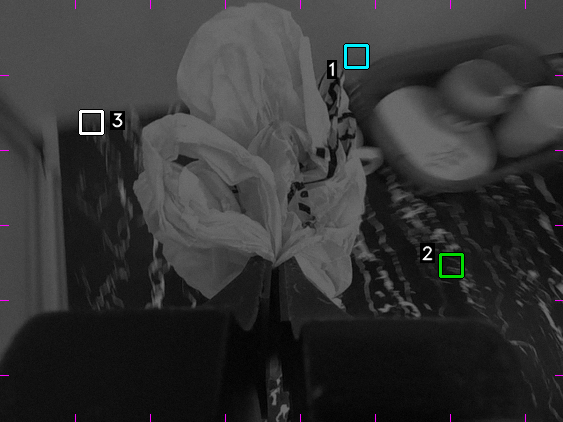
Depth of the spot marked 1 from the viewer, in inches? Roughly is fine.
23
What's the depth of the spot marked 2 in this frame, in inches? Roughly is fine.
20
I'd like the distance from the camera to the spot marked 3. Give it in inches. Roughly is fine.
21
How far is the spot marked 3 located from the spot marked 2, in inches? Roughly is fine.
23
